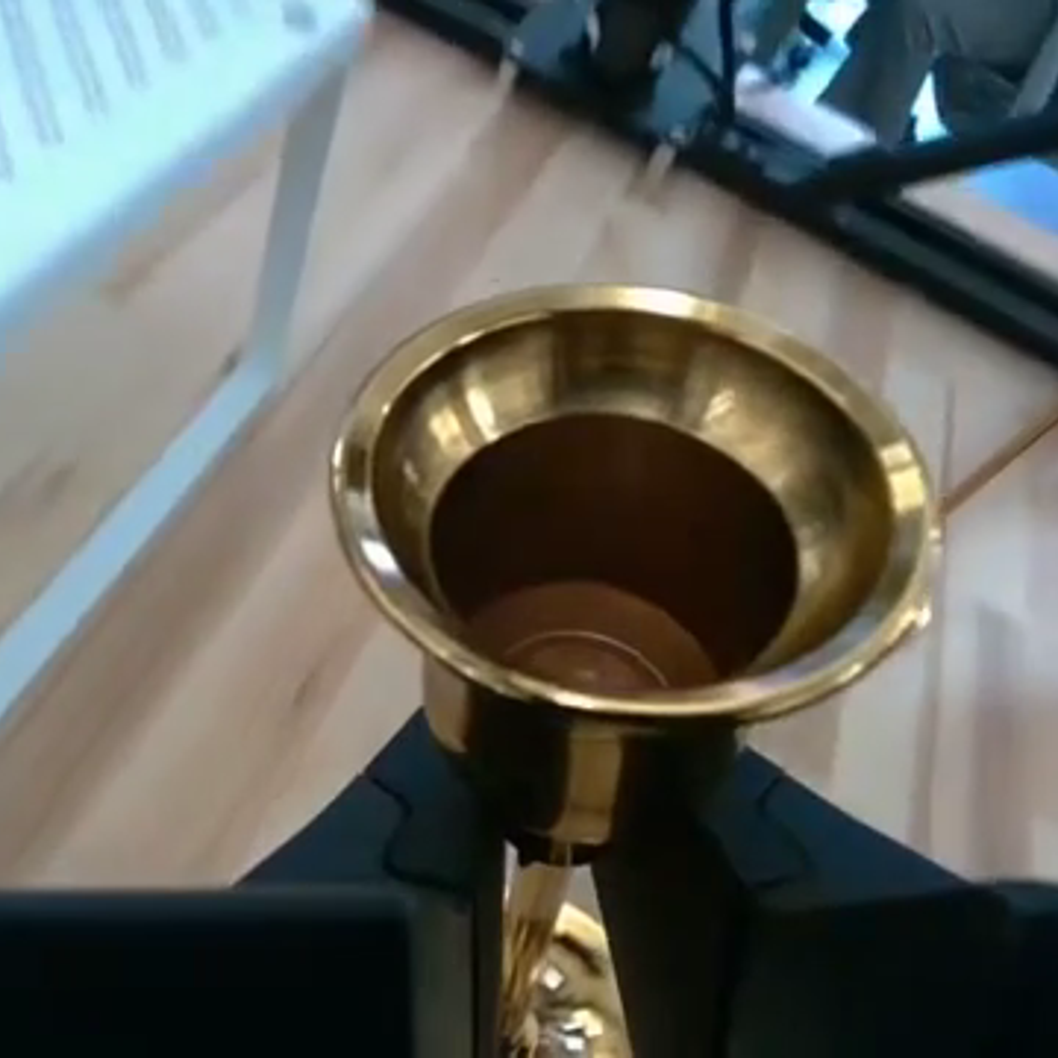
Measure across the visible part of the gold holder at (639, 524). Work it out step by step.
Actual span ≈ 4.0 cm
Opposite edges: (350, 411), (732, 760)
Span in the image = √((732 − 350)² + (760 − 411)²) = 517 px
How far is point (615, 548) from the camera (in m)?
0.095
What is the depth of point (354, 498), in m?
0.071
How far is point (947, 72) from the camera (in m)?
2.216
